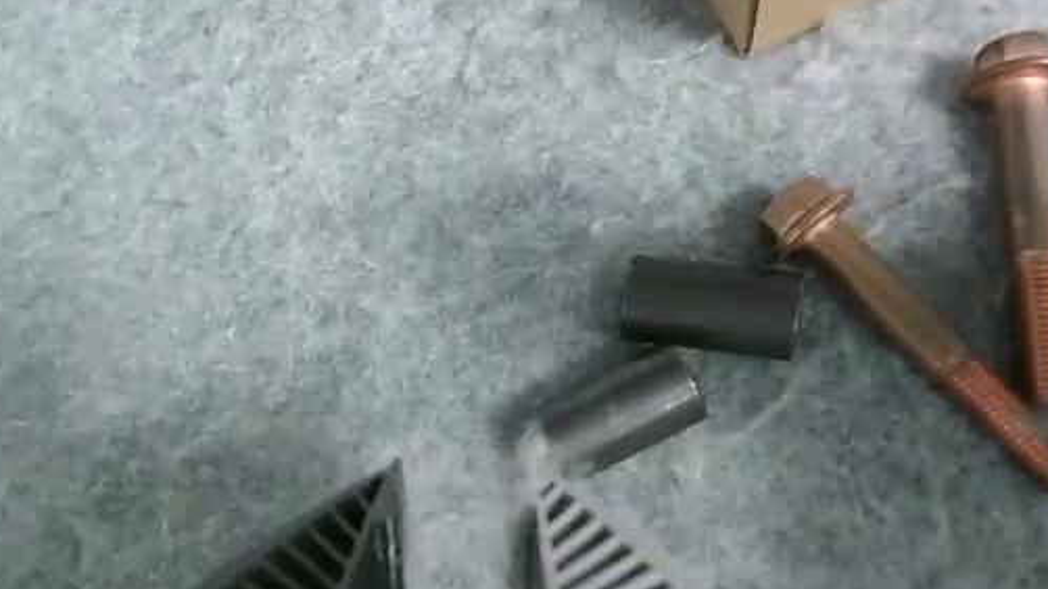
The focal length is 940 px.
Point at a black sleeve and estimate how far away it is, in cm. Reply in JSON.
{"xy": [621, 414], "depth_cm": 18.0}
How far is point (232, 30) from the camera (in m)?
0.250
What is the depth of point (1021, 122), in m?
0.185
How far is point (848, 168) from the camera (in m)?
0.200
